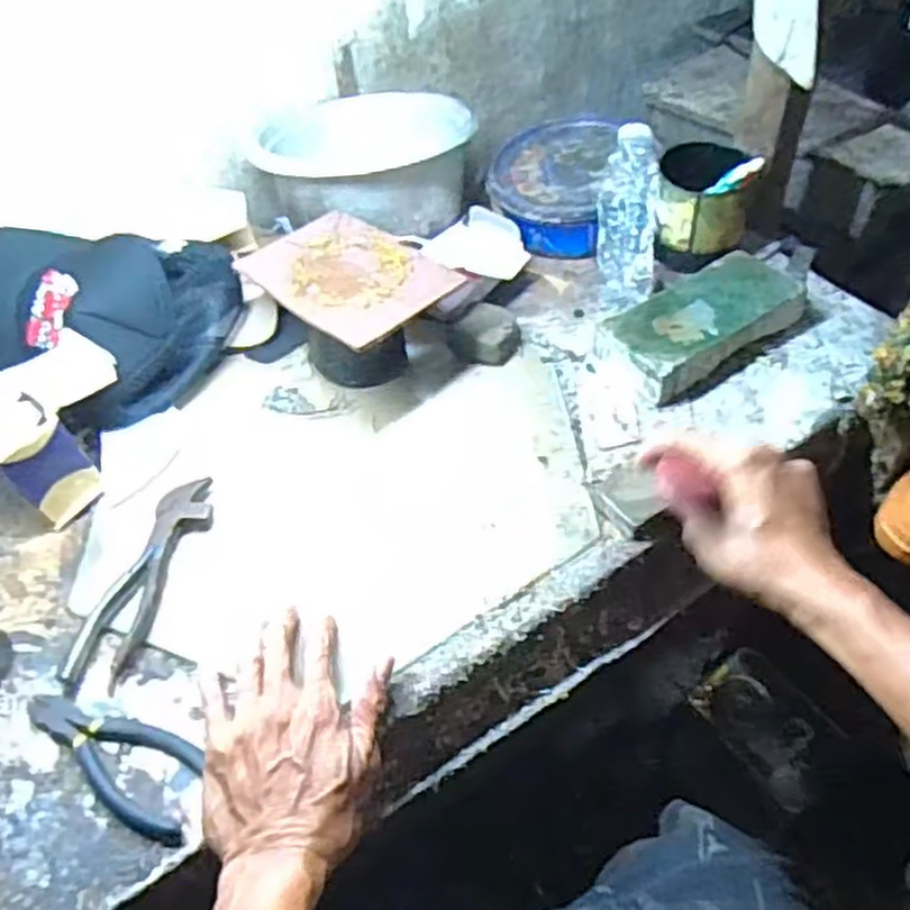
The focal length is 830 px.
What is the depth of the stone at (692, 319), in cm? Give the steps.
Opposite edges: (642, 384), (805, 280)
Physical size across the line of sight ≈ 17.9 cm
Size in pixels = √((805 - 642)² + (384 - 280)²) = 193 px
Depth = focal length · physical size / size in pixels = 830 · 17.9 / 193 = 77.0 cm
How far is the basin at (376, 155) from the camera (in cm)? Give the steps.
Opposite edges: (246, 153), (466, 153)
Physical size across the line of sight ≈ 23.8 cm
Size in pixels = 466 - 246 = 220 px
Depth = focal length · physical size / size in pixels = 830 · 23.8 / 220 = 89.8 cm
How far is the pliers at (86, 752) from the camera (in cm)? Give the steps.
Opposite edges: (29, 702), (201, 775)
Physical size across the line of sight ≈ 12.2 cm
Size in pixels = √((201 - 29)² + (775 - 702)²) = 187 px
Depth = focal length · physical size / size in pixels = 830 · 12.2 / 187 = 54.1 cm
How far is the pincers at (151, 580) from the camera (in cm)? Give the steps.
Opposite edges: (206, 478), (74, 689)
Physical size across the line of sight ≈ 19.1 cm
Size in pixels = √((206 - 74)² + (689 - 478)²) = 249 px
Depth = focal length · physical size / size in pixels = 830 · 19.1 / 249 = 63.7 cm
